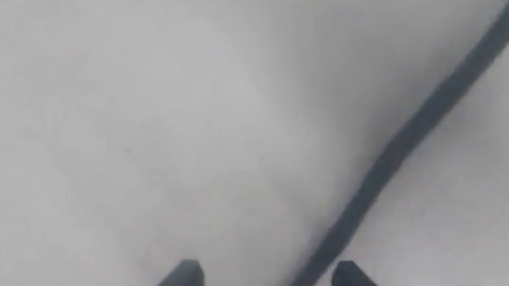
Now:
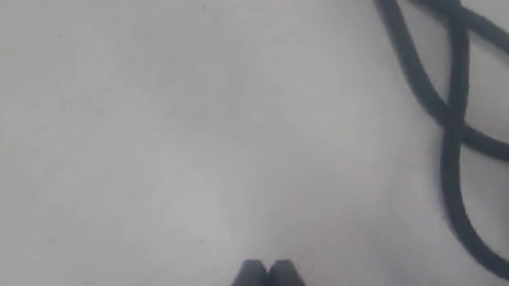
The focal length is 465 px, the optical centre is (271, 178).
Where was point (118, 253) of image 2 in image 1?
[31, 179]
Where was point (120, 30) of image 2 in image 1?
out of view
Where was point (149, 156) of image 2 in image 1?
[39, 57]
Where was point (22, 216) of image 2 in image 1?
out of view
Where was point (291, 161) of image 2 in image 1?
[216, 46]
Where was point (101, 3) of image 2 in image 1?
out of view
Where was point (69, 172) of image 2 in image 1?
out of view
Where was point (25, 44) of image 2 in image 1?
out of view
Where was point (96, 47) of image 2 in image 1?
out of view
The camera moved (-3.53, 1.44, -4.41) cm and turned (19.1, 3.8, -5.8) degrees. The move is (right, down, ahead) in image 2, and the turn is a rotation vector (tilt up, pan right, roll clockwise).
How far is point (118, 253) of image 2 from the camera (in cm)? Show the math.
In image 1: (31, 179)
Lens distortion: small
Corrected for the turn = (31, 179) rotated by (-19.1, -3.8, 5.8) degrees = (-30, 314)
Shift in x = -30 - 118 = -148 px
Pixels from centre = -30 - 271 = -301 px
Depth = (focal length · move right - pixels from centre · move ahead) / shift = (465 · (-3.53) - (-301) · (-4.41)) / (-148) = (-1641.45 - 1327.41) / (-148) = -2968.86 / (-148) = 20.1 cm
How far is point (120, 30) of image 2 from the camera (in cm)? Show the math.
In image 1: out of view, so can't triangulate
Depth ≈ 22.2 cm
